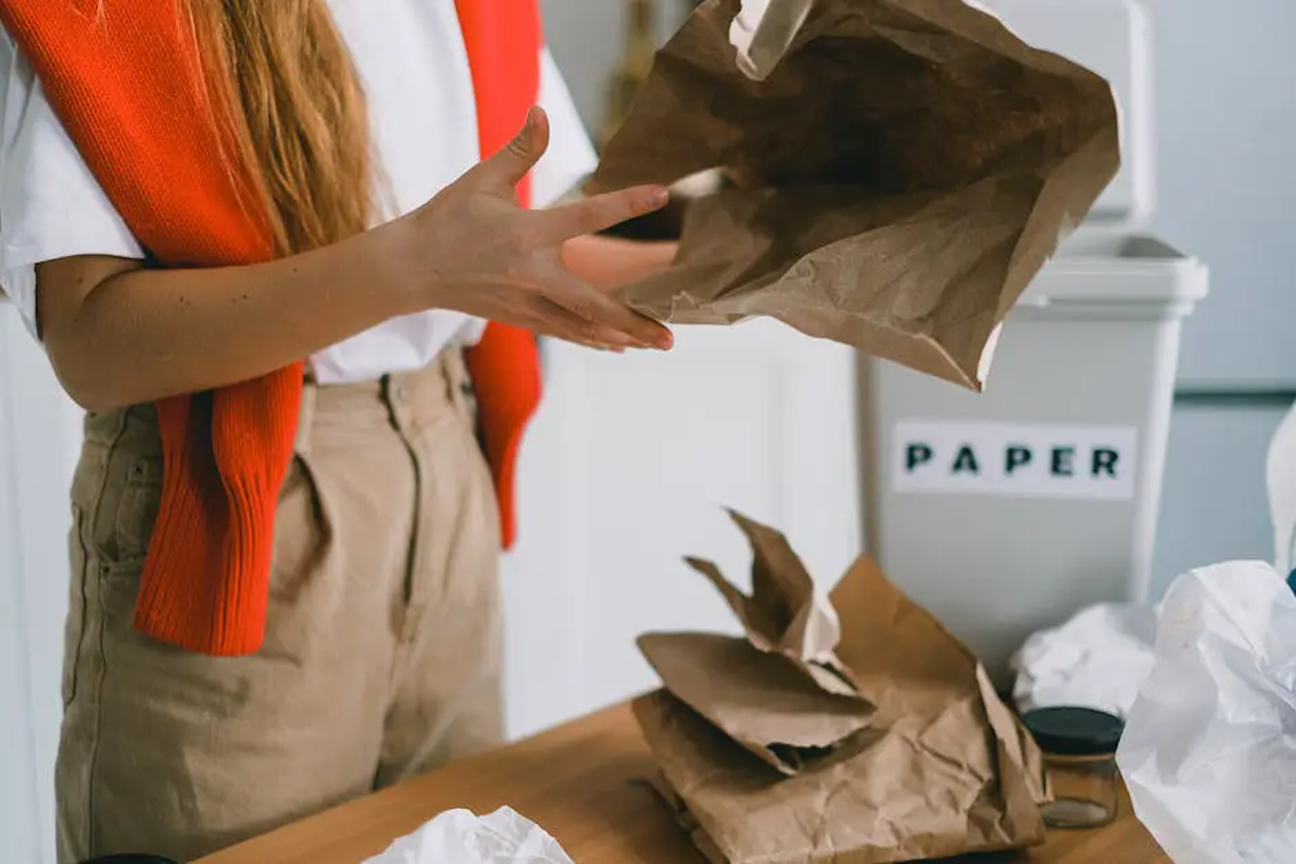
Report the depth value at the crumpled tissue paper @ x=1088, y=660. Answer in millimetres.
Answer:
1454 mm
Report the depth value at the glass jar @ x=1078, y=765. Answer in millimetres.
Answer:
1341 mm
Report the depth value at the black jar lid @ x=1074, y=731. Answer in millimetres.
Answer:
1338 mm
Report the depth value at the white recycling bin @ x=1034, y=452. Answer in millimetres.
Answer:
1514 mm
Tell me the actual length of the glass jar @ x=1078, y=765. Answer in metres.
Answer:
0.078 m
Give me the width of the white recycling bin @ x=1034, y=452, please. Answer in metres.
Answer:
0.246 m
